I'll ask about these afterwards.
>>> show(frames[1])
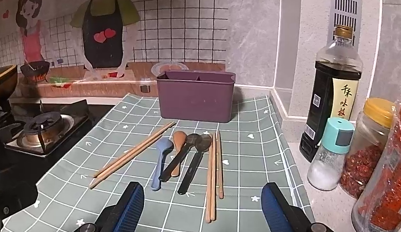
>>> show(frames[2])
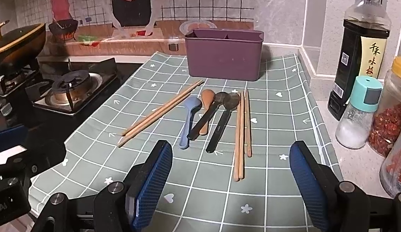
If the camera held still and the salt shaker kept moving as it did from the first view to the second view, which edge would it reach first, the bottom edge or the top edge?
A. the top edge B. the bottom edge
A
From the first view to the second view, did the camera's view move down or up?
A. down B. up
A
